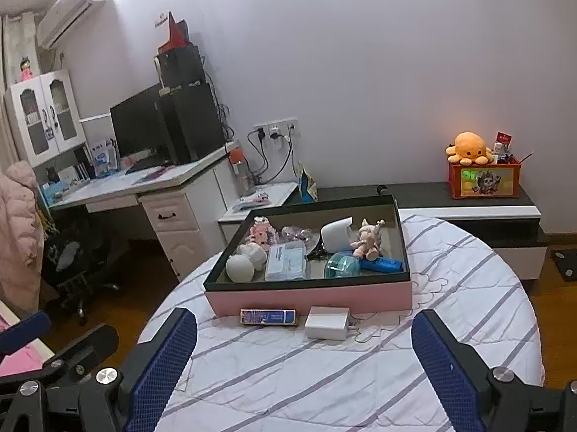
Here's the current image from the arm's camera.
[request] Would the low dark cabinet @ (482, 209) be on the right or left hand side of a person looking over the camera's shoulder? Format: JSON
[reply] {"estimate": "right"}
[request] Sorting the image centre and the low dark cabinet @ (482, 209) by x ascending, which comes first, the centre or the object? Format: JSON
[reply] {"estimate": "the centre"}
